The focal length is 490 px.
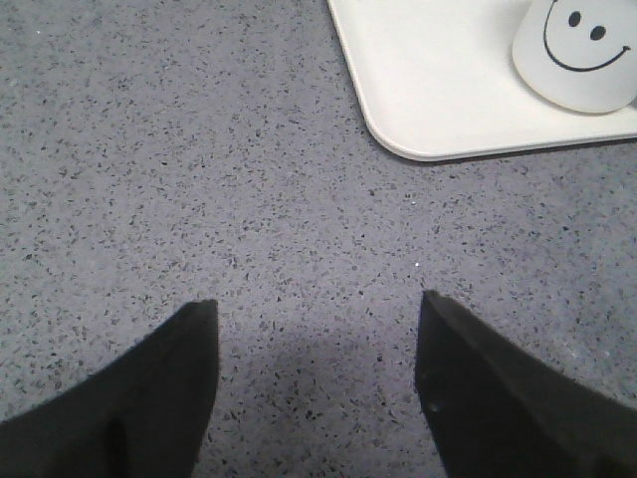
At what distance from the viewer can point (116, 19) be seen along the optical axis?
31.5cm

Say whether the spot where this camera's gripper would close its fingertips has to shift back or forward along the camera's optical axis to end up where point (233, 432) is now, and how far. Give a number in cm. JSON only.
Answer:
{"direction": "forward", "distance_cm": 9.0}

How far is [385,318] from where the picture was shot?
0.782 feet

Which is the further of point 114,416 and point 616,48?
point 616,48

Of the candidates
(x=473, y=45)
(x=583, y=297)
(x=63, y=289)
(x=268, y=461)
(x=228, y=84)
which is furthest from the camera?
(x=473, y=45)

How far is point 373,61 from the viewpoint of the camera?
322 mm

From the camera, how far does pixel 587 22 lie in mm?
268

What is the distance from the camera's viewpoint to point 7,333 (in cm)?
21.6

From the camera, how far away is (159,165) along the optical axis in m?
0.27

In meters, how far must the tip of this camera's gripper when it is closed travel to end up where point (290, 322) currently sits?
0.12

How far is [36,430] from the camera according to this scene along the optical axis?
0.06 metres

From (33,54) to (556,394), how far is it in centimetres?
32.6

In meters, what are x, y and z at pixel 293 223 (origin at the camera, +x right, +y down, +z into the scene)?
(-0.014, 0.002, 0.258)

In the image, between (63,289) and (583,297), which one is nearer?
(63,289)

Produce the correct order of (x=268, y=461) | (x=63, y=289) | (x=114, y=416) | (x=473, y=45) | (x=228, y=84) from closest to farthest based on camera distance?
1. (x=114, y=416)
2. (x=268, y=461)
3. (x=63, y=289)
4. (x=228, y=84)
5. (x=473, y=45)

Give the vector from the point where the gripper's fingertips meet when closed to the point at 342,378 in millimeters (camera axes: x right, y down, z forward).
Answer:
(11, 39, 105)

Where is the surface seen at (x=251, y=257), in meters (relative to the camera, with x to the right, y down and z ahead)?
(-0.034, 0.019, 0.245)

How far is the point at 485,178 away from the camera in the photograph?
0.939 ft

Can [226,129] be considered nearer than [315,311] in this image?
No

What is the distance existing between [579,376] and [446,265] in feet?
0.26

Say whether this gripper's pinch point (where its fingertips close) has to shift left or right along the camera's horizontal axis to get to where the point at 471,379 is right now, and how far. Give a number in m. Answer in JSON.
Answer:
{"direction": "right", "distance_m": 0.027}

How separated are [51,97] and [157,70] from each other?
0.199ft

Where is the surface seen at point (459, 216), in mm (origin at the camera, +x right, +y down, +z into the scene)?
(77, -1, 272)

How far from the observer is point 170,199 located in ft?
0.84

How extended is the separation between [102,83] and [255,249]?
140mm

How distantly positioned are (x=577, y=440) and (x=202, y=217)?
217mm

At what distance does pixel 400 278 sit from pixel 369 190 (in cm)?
5.3
